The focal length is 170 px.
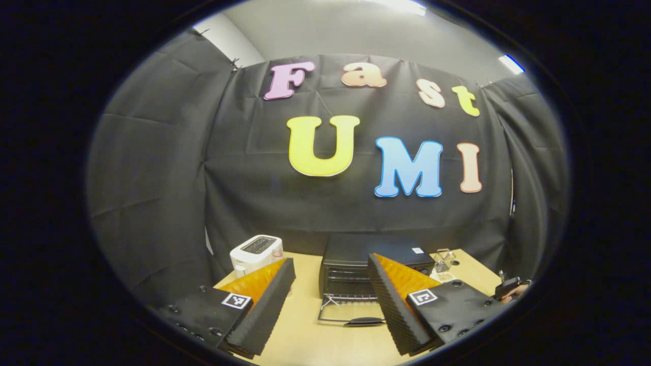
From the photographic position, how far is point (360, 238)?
567mm

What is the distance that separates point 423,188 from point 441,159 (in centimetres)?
20.1

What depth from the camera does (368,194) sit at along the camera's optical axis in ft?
2.305

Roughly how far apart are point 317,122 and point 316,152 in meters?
0.167

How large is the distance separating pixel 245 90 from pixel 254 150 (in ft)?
1.664

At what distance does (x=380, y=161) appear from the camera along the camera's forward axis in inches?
27.39

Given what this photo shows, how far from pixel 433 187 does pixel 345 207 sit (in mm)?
452

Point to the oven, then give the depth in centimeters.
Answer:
(354, 254), 43.9 centimeters

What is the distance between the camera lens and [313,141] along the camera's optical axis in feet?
2.443

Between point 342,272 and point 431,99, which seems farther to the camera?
point 431,99

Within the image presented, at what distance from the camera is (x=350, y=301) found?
379mm

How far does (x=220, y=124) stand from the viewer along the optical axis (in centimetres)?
78.0

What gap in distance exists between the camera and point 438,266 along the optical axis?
464mm

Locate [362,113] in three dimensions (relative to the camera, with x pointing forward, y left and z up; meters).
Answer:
(0.713, -0.187, 0.401)

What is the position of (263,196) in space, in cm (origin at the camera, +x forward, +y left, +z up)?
(75.7, 30.2, -6.4)

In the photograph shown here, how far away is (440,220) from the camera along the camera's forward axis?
66.4 cm

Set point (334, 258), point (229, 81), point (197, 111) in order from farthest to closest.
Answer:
1. point (229, 81)
2. point (197, 111)
3. point (334, 258)
